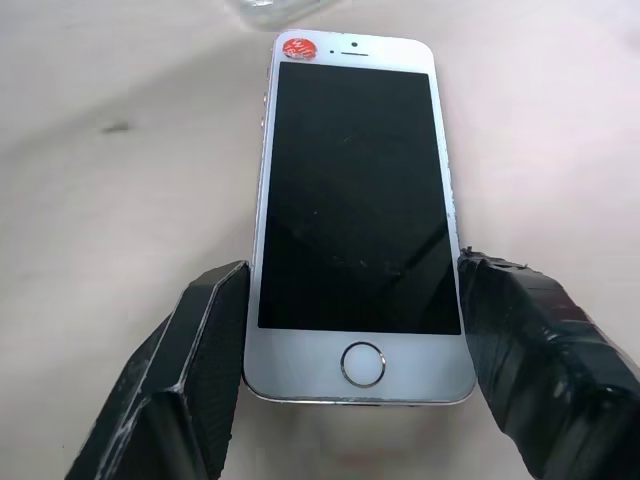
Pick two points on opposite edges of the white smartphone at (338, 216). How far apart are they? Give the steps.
Actual size ≈ 5.4 cm
Edges: (257, 215), (454, 219)
Apparent size = √((454 − 257)² + (219 − 215)²) = 197 px
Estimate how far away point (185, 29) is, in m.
0.145
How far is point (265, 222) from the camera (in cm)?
10.4
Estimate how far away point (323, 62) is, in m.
0.129
